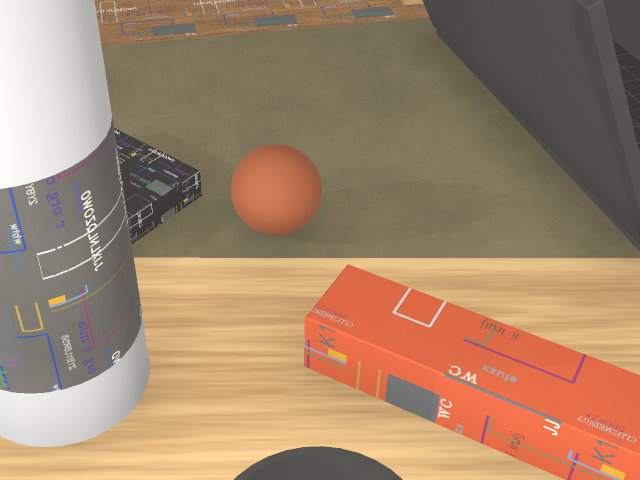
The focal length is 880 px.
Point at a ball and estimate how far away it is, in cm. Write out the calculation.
Pixel: (276, 189)
Edge pixels: (276, 144), (276, 235)
Span in the image = 235 - 144 = 91 px
True span ≈ 5.4 cm
Depth = focal length × true span / span in the image = 880 × 5.4 / 91 = 52.2 cm
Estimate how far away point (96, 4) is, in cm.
251.7
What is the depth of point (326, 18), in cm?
248.5
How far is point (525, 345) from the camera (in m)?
0.43
